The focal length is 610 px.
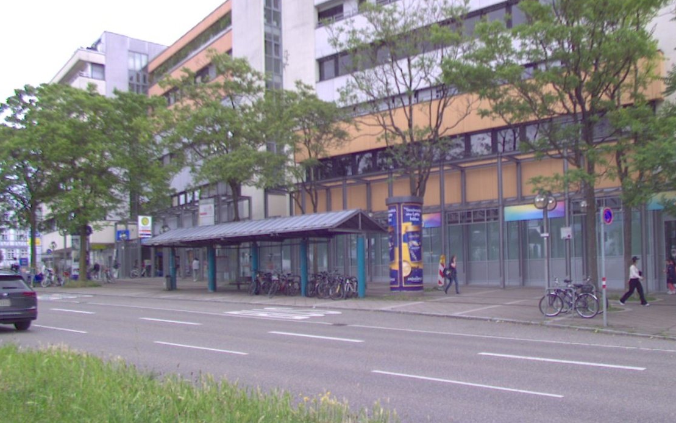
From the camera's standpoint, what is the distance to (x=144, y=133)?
36870mm

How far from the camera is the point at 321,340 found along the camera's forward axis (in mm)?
13619

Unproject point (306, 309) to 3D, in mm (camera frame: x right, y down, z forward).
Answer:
(-1135, 3649, 23430)

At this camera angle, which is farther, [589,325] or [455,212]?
[455,212]

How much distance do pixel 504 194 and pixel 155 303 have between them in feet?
59.2

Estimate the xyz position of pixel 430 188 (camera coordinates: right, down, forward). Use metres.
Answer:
(5.37, -1.30, 34.70)

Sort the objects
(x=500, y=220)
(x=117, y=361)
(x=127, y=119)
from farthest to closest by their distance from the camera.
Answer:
1. (x=127, y=119)
2. (x=500, y=220)
3. (x=117, y=361)

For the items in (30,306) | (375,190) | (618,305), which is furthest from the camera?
(375,190)

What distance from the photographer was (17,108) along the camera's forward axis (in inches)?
1637

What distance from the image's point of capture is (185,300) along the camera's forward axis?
29.1m

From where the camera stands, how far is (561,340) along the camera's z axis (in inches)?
525

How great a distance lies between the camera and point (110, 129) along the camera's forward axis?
139 ft

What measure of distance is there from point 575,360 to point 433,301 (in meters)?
14.0

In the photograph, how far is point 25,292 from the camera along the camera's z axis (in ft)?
47.3

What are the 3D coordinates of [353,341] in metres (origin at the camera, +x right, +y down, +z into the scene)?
(0.38, 2.79, 13.33)

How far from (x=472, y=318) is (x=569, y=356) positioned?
7.34m

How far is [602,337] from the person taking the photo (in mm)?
13600

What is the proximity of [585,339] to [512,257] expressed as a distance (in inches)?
719

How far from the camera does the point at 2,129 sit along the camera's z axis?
125ft

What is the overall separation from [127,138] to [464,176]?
21.3 meters

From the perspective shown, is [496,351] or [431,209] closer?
[496,351]

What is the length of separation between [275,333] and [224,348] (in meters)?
3.07

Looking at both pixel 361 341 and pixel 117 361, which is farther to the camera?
pixel 361 341
